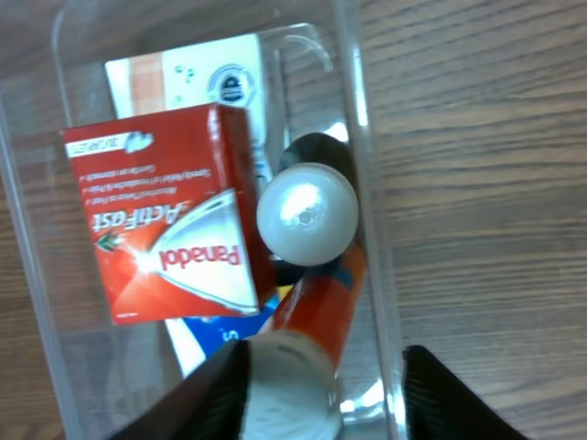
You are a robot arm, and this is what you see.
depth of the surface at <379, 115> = 0.22 m
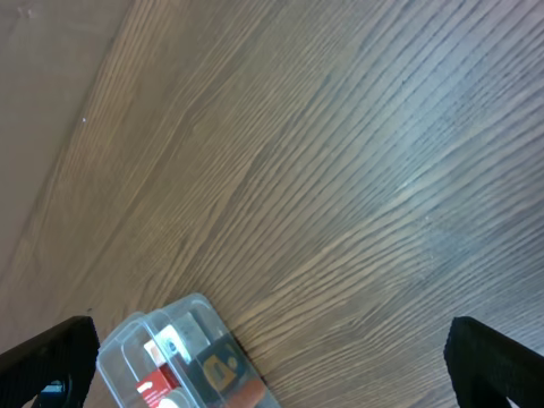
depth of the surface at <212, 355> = 0.42 m
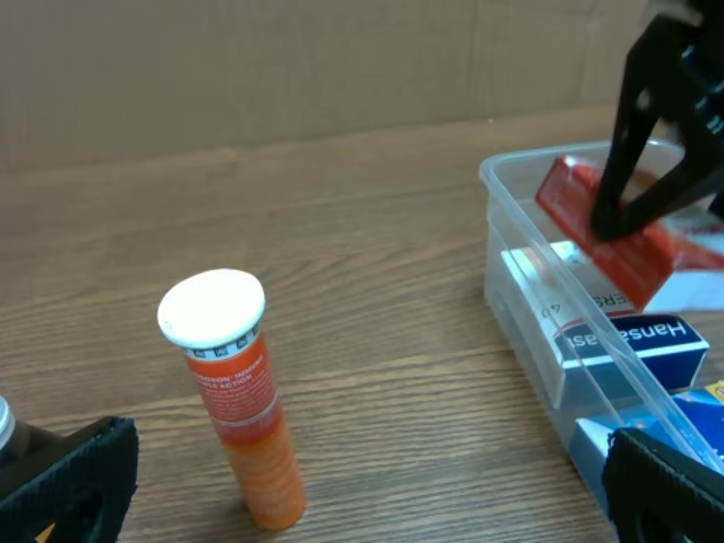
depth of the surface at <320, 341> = 0.33 m
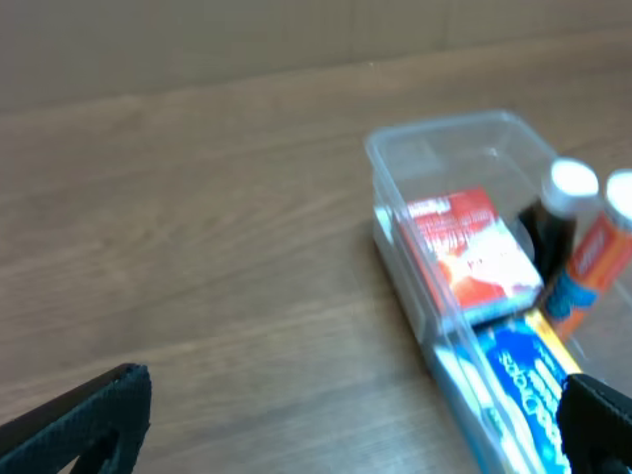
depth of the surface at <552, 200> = 0.26 m
